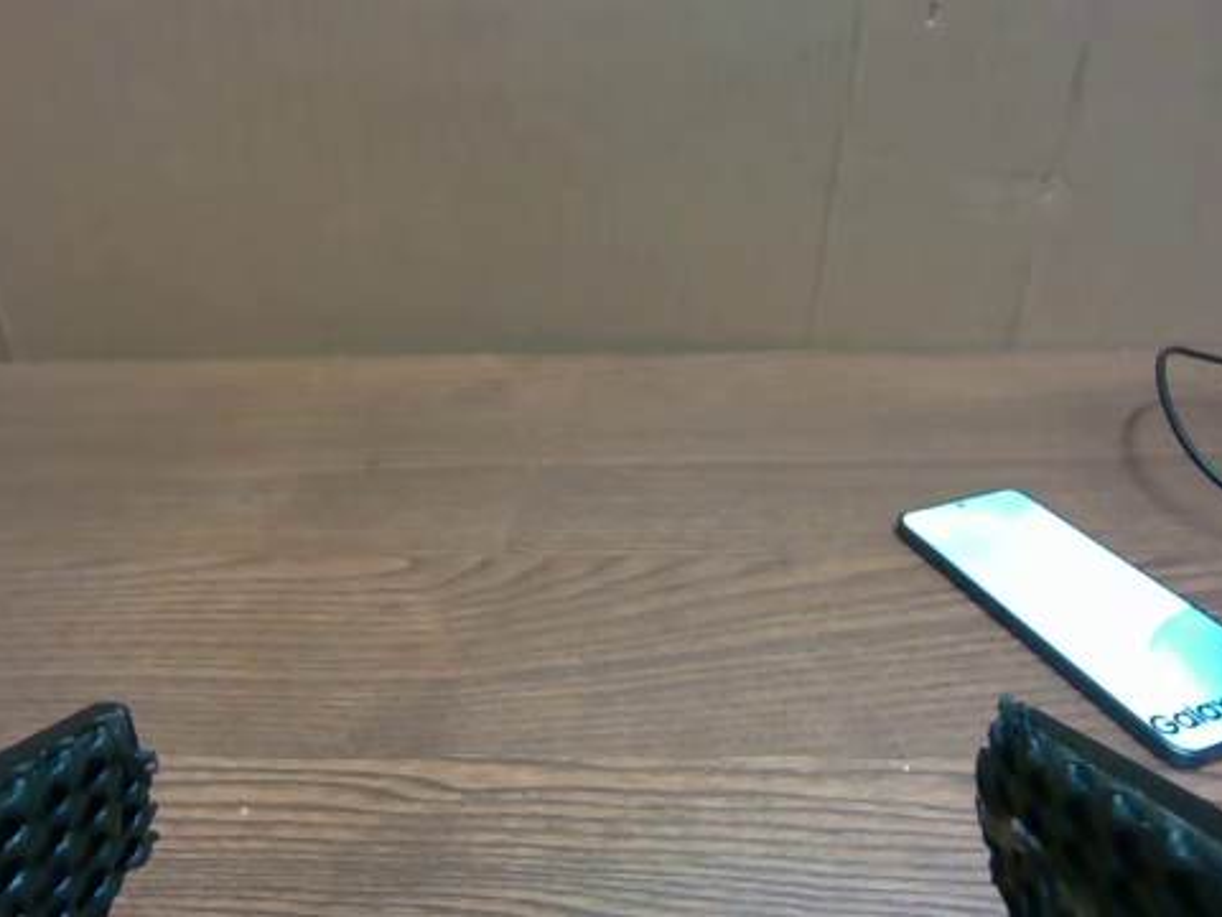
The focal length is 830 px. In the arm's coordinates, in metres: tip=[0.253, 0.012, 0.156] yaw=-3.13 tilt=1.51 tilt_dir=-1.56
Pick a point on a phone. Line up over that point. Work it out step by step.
Phone: at (1195, 689)
Where the gripper would land: below the image
Offset right in the image ≈ 0.244 m
Offset up in the image ≈ 0.159 m
Image right, in the arm's axes = (cos(yaw), sin(yaw)) = (cos(-3.13), sin(-3.13)) = (-1.000, -0.012)
Image up, in the arm's axes = (-sin(yaw), cos(yaw)) = (0.012, -1.000)
Move = offset right × image right + offset up × image up = 0.244 × (-1.000, -0.012) + 0.159 × (0.012, -1.000) = (-0.242, -0.162) m
Target = tip + move = (0.253, 0.012) + (-0.242, -0.162) = (0.011, -0.150) m
Length of the move = √((-0.242)² + (-0.162)²) = 0.291 m
Lined up before the move (within 0.02 m)? 0.291 ≥ 0.02, so no
